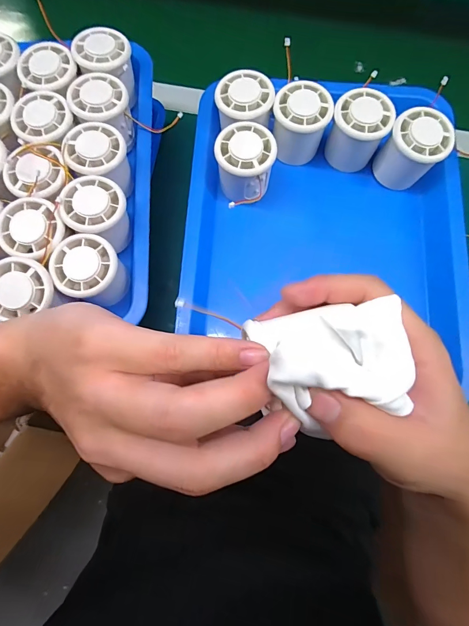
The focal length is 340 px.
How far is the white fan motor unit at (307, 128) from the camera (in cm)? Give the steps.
Opposite edges: (303, 80), (303, 165)
Real size ≈ 8.8 cm
Size in pixels = 165 - 80 = 85 px
Distance = focal length × real size / size in pixels = 340 × 8.8 / 85 = 35.2 cm
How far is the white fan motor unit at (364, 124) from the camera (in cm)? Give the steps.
Opposite edges: (374, 89), (341, 172)
Real size ≈ 9.1 cm
Size in pixels = √((374 - 341)² + (172 - 89)²) = 89 px
Distance = focal length × real size / size in pixels = 340 × 9.1 / 89 = 34.8 cm
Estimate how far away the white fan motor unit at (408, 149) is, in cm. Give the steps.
Opposite edges: (374, 178), (448, 118)
Real size ≈ 9.5 cm
Size in pixels = √((448 - 374)² + (178 - 118)²) = 95 px
Distance = focal length × real size / size in pixels = 340 × 9.5 / 95 = 34.0 cm
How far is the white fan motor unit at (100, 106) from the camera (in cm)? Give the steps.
Opposite edges: (77, 77), (129, 150)
Real size ≈ 9.1 cm
Size in pixels = √((129 - 77)² + (150 - 77)²) = 90 px
Distance = focal length × real size / size in pixels = 340 × 9.1 / 90 = 34.4 cm
